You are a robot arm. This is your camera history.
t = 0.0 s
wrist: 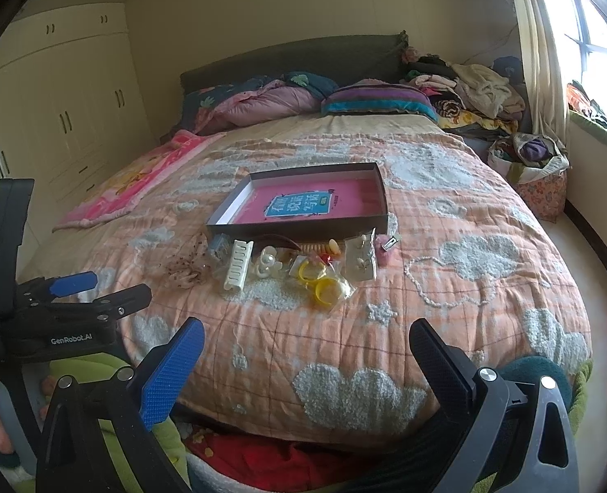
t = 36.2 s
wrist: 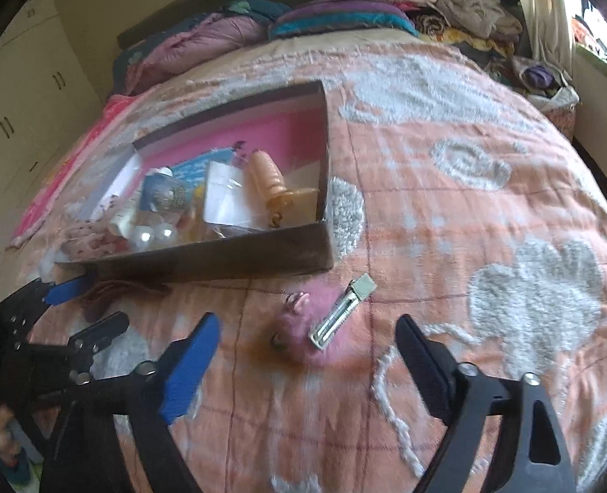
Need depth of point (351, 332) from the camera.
12.7 centimetres
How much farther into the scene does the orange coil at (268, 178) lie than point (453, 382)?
9.3 centimetres
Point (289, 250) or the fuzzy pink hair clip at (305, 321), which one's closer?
The fuzzy pink hair clip at (305, 321)
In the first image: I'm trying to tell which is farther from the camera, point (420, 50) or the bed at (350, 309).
Point (420, 50)
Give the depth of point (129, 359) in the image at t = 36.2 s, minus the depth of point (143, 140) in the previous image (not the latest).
-223.2 centimetres
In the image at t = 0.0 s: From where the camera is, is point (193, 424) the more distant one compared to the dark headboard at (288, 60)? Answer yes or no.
No
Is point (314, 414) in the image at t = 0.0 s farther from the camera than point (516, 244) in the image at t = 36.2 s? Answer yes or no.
Yes
